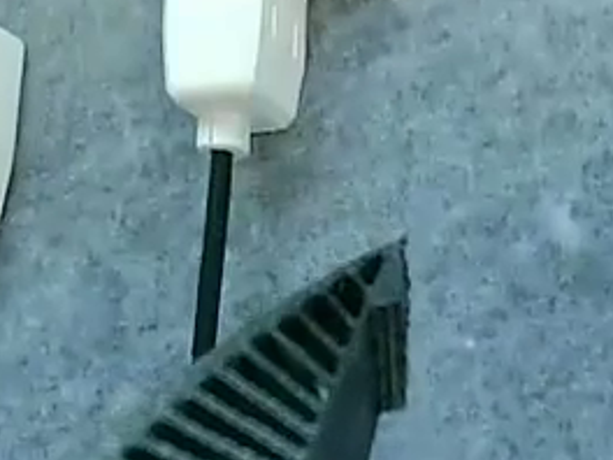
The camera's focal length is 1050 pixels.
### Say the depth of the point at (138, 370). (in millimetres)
225 millimetres

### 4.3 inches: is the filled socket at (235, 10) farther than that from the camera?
yep

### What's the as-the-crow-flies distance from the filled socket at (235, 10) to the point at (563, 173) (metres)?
0.070 metres

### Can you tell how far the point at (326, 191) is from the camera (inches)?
8.5 inches

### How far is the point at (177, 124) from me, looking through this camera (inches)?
9.3 inches

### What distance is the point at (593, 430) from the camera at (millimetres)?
181 millimetres

